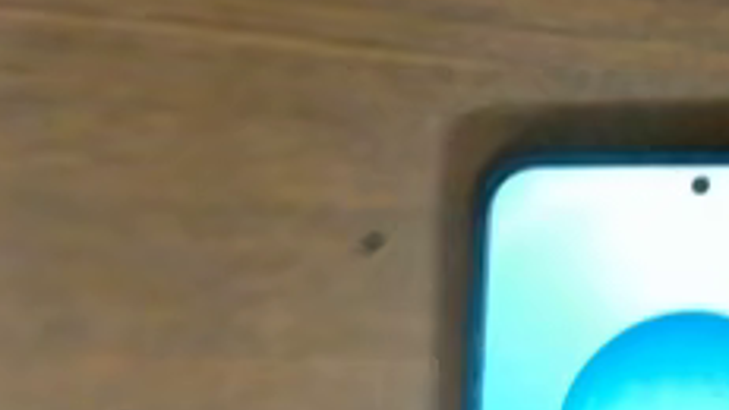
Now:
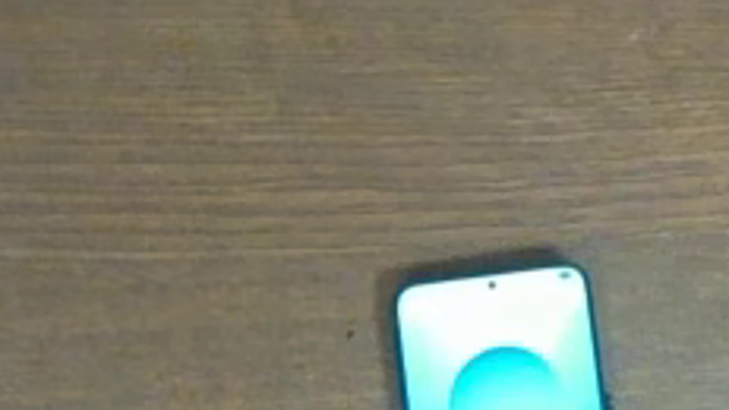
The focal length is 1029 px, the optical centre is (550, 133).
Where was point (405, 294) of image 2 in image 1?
[513, 179]
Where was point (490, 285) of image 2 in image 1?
[697, 183]
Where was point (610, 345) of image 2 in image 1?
out of view
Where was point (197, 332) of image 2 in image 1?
[20, 201]
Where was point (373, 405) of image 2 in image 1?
[407, 387]
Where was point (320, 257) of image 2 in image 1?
[328, 63]
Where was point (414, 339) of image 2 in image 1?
[516, 270]
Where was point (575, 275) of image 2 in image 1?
out of view
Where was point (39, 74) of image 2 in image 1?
out of view
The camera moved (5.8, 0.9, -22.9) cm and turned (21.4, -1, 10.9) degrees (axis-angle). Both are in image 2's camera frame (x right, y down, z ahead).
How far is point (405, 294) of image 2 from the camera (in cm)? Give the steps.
In image 1: (513, 179)
Lens distortion: small
Corrected for the turn = (513, 179) rotated by (-21.4, 1, -10.9) degrees = (578, 593)
Shift in y = 593 - 294 = 299 px
Pixels from centre = 593 - 133 = 460 px
Depth = (focal length · move down - pixels from centre · move ahead) / shift = (1029 · 0.9 - 460 · (-22.9)) / 299 = (926.1 - (-10534)) / 299 = 11460.1 / 299 = 38.3 cm
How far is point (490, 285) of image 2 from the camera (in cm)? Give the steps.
In image 1: (697, 183)
Lens distortion: small
Corrected for the turn = (697, 183) rotated by (-21.4, 1, -10.9) degrees = (776, 558)
Shift in x = 776 - 490 = 286 px
Pixels from centre = 776 - 550 = 226 px
Depth = (focal length · move right - pixels from centre · move ahead) / shift = (1029 · 5.8 - 226 · (-22.9)) / 286 = (5968.2 - (-5175.4)) / 286 = 11143.6 / 286 = 39.0 cm
